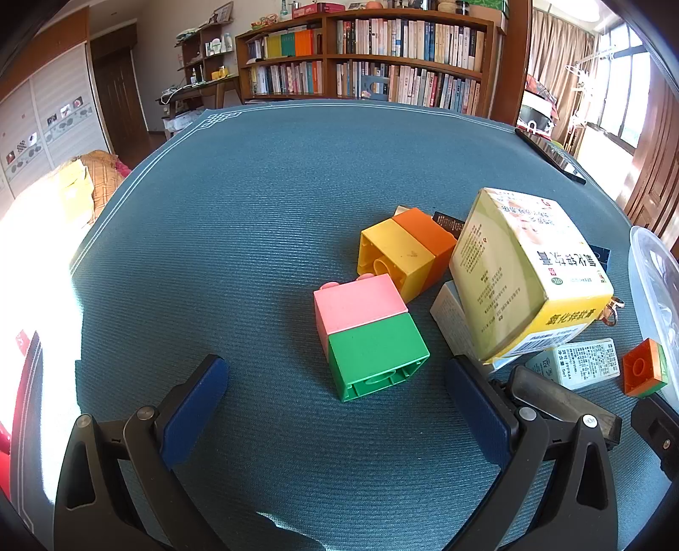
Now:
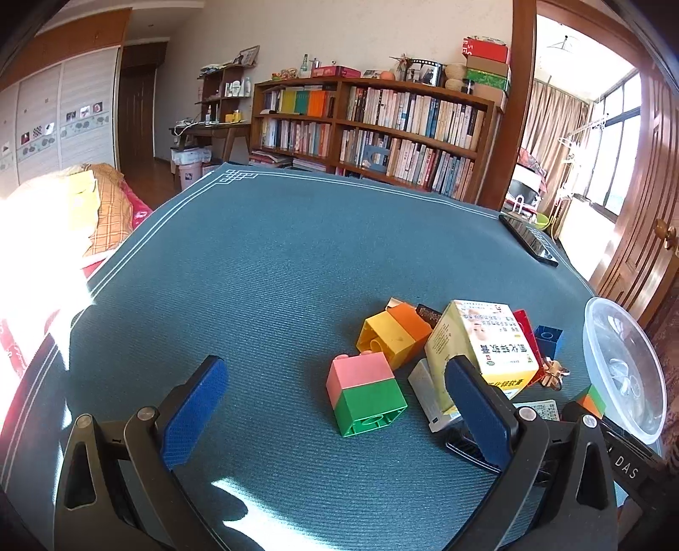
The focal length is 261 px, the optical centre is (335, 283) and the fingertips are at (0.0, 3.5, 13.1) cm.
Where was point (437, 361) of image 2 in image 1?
[469, 284]
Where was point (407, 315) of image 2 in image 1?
[421, 224]
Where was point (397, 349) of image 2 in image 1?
[410, 269]
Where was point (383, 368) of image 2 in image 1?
[390, 298]
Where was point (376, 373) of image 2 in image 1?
[379, 307]
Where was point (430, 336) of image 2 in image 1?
[456, 248]
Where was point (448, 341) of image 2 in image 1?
[484, 250]
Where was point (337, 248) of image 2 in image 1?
[329, 163]
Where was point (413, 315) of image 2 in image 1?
[430, 224]
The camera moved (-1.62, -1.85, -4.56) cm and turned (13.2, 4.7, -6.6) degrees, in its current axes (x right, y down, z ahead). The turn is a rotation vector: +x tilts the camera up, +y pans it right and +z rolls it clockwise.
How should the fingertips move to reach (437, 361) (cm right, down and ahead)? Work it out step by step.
Same point in image 1: (469, 284)
Lens distortion: small
Corrected for the turn = (469, 284) rotated by (-13.2, -4.7, 6.6) degrees = (443, 358)
Parallax in x = 443 - 437 = 6 px, too small to triangulate
Depth ~ 14.0 cm
Right of the camera ~ 6.0 cm
Down from the camera ~ 4.6 cm
Offset = (right, down, depth) - fingertips = (6.0, 4.6, 14.0) - (0.0, 3.5, 13.1) = (6.0, 1.1, 0.9) cm
Between the fingers? no
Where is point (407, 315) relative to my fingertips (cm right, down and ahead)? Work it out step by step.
Same point in image 1: (421, 224)
Lens distortion: too large to triangulate
Depth ~ 17.5 cm
Right of the camera ~ 5.0 cm
Down from the camera ~ 2.3 cm
Offset = (right, down, depth) - fingertips = (5.0, 2.3, 17.5) - (0.0, 3.5, 13.1) = (5.0, -1.2, 4.4) cm
Between the fingers? no
